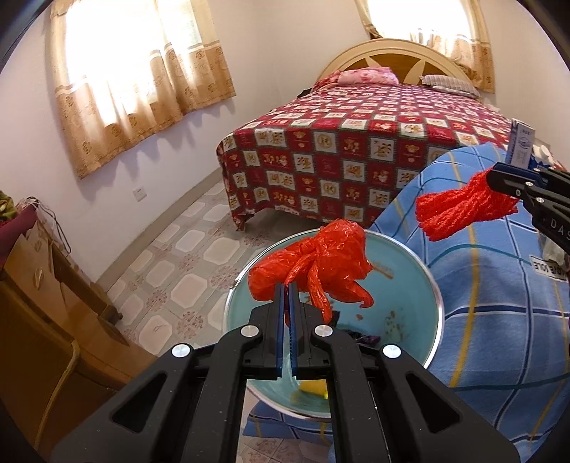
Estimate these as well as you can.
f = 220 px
* **lens-to-point 321,127 distance:** 679 mm.
* **camera-to-point 288,173 distance:** 880 mm.
* **point 168,309 depth estimate:** 961 mm.
* **deeper of point 171,245 and point 322,272:** Point 171,245.
* **which nearer point 214,167 or point 224,278:** Point 224,278.
* **true distance point 168,309 to point 171,245:** 536 mm.
* **measured distance point 321,127 to point 214,167:** 1451 mm.
